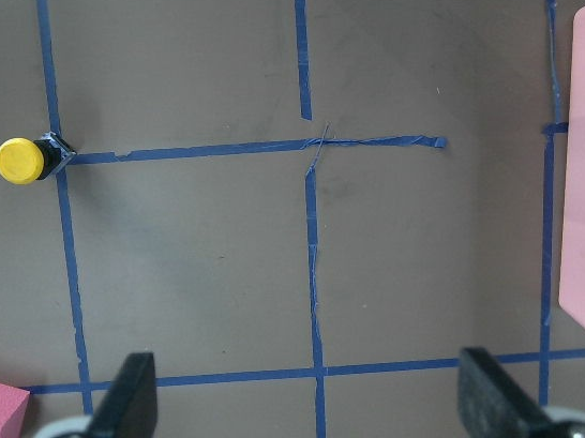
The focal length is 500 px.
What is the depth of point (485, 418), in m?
0.13
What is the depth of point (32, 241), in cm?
49.1
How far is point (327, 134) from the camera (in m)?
0.48
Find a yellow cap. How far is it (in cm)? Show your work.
Pixel: (18, 156)
Endpoints: (19, 138), (19, 183)
Span in the image = 183 − 138 = 45 px
Real span ≈ 3.7 cm
Depth = focal length × real span ÷ span in the image = 500 × 3.7 ÷ 45 = 41.1 cm
